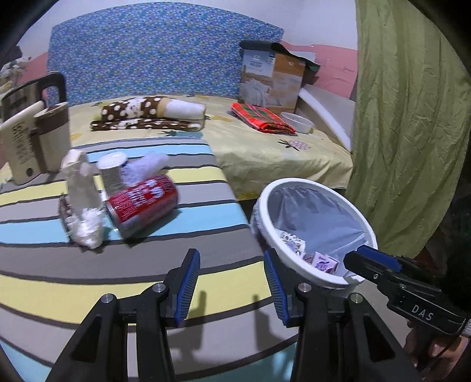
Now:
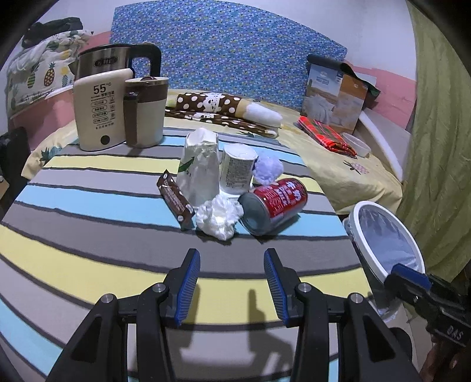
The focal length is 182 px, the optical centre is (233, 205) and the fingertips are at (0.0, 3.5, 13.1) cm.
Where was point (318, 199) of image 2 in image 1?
[210, 188]
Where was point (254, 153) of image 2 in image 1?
[122, 158]
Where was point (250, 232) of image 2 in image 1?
[121, 237]
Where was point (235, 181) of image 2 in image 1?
[113, 189]
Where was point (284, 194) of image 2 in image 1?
[137, 195]
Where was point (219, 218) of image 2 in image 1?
[83, 230]
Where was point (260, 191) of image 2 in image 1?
[112, 197]
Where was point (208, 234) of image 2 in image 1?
[83, 245]
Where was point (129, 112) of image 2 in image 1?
[36, 146]
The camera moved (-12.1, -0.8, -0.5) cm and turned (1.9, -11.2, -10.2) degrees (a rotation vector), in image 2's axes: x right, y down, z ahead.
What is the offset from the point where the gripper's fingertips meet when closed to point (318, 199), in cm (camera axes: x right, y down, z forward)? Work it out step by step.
Match in image 1: (210, 188)
Lens distortion: too large to triangulate
Depth by eye ≈ 29.9 cm
Right of the camera ≈ 15.1 cm
Down from the camera ≈ -1.2 cm
From the fingertips = (right, down, depth) - fingertips = (15.1, -1.2, 29.9) - (0.0, 3.5, 13.1) = (15.1, -4.7, 16.8) cm
Is that point where the fingertips would close? no
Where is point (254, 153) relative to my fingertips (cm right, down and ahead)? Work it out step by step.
Match in image 1: (122, 158)
Lens distortion: too large to triangulate
Depth by eye ≈ 24.0 cm
Right of the camera ≈ 2.8 cm
Down from the camera ≈ -7.2 cm
From the fingertips = (right, down, depth) - fingertips = (2.8, -7.2, 24.0) - (0.0, 3.5, 13.1) = (2.8, -10.7, 10.9) cm
Is that point where the fingertips would close? no
